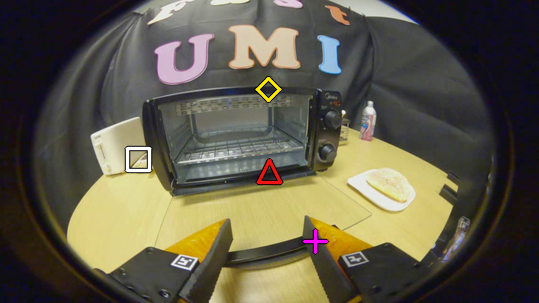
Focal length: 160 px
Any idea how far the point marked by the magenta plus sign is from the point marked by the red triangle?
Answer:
Approximately 7.6 inches
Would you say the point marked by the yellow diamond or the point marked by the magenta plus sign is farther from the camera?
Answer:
The point marked by the yellow diamond
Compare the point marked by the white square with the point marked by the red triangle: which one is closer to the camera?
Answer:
The point marked by the red triangle
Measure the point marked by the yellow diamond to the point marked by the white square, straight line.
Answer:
Approximately 19.5 inches
